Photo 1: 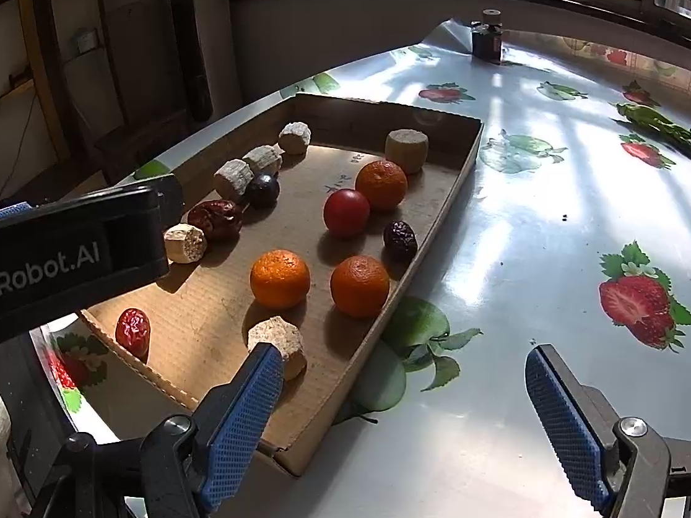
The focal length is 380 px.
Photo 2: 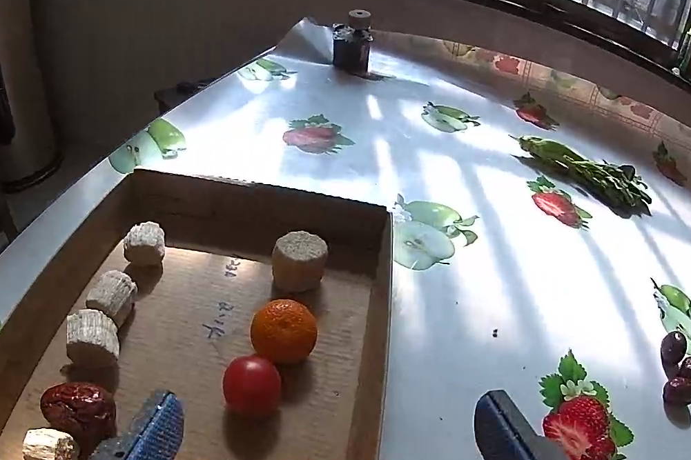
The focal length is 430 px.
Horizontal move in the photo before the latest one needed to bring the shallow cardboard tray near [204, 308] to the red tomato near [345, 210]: right.
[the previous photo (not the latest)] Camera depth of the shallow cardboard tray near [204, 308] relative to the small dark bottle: closer.
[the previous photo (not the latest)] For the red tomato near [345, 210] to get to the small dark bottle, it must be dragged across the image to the right.
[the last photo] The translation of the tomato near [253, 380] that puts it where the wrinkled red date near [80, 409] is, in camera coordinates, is 0.08 meters left, 0.01 meters down and 0.02 meters back.
